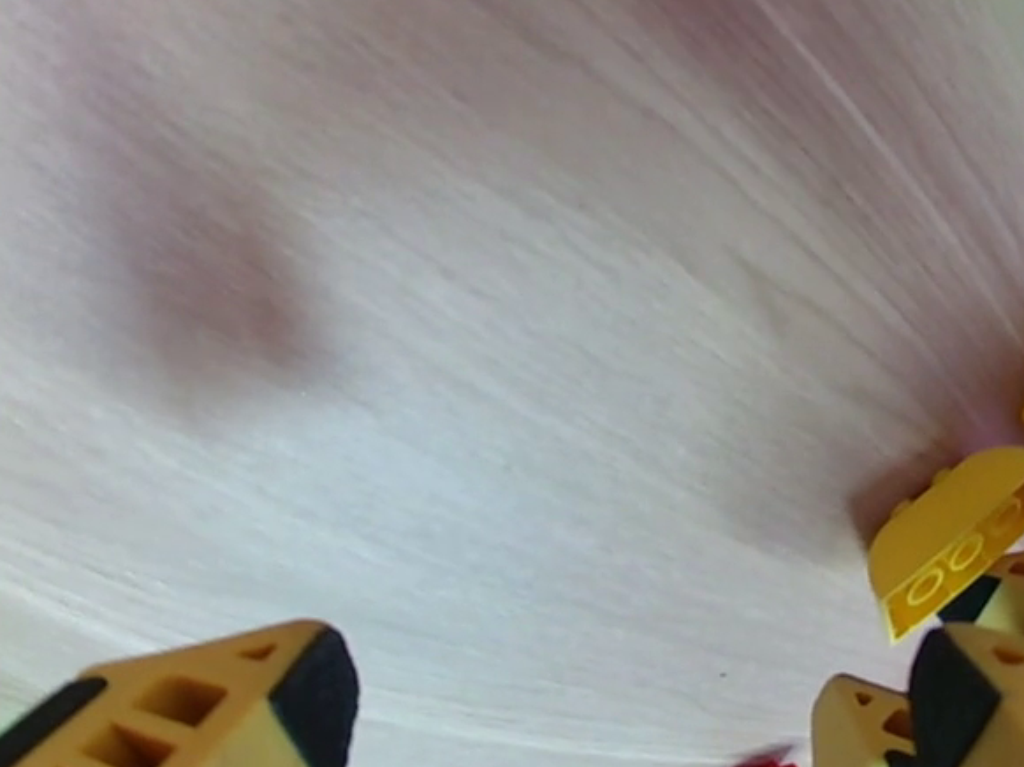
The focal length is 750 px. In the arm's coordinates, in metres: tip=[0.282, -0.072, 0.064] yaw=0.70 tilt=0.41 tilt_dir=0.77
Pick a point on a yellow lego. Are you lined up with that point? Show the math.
Yellow lego: pixel (945, 537)
Where the gripper would land: (513, 439)
Offset right in the image ~ 0.106 m
Offset up in the image ~ -0.049 m
Image right, in the arm's axes = (cos(yaw), sin(yaw)) = (cos(0.70), sin(0.70)) = (0.765, 0.644)
Image up, in the arm's axes = (-sin(yaw), cos(yaw)) = (-0.644, 0.765)
Move = offset right * image right + offset up * image up = 0.106 * (0.765, 0.644) + (-0.049) * (-0.644, 0.765) = (0.113, 0.031) m
Target = tip + move = (0.282, -0.072) + (0.113, 0.031) = (0.395, -0.041) m
Distance to move = sqrt(0.113**2 + 0.031**2) = 0.117 m
Lined up (within 0.02 m)? 0.117 >= 0.02, so no
